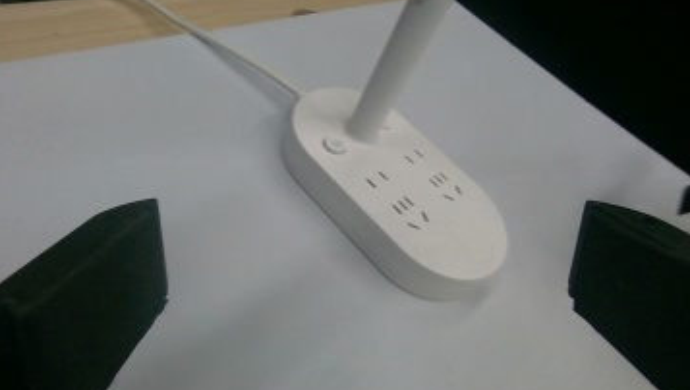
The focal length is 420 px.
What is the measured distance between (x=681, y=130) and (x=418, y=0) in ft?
2.341

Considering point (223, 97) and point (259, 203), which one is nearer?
point (259, 203)

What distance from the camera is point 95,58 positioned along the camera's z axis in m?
0.298

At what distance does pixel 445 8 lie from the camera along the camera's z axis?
0.730ft

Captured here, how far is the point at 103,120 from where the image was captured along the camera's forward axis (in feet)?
0.877

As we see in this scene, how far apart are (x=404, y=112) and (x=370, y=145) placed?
0.109m

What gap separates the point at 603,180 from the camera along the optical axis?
0.441 m

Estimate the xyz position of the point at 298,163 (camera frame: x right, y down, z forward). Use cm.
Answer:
(-3.2, -2.2, 28.4)

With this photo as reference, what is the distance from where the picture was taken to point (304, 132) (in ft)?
0.930

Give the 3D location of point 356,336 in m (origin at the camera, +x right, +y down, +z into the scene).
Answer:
(0.006, 0.081, 0.241)

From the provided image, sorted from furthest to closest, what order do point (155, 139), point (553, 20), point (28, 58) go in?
point (553, 20) > point (28, 58) > point (155, 139)

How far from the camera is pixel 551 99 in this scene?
0.518 m

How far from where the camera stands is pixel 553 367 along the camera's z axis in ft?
0.908

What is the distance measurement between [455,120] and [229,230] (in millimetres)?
258

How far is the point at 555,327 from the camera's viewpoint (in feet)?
0.979

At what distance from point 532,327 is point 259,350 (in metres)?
0.187

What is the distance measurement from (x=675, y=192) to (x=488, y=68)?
24.8cm

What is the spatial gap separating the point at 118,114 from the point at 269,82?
0.404ft

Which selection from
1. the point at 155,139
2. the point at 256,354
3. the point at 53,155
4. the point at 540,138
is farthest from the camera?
the point at 540,138

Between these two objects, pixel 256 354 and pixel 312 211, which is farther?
pixel 312 211

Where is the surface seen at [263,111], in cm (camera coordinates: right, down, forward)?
(-6.4, -6.6, 32.5)

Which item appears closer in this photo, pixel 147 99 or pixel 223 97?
pixel 147 99

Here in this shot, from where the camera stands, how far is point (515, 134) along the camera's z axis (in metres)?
0.438
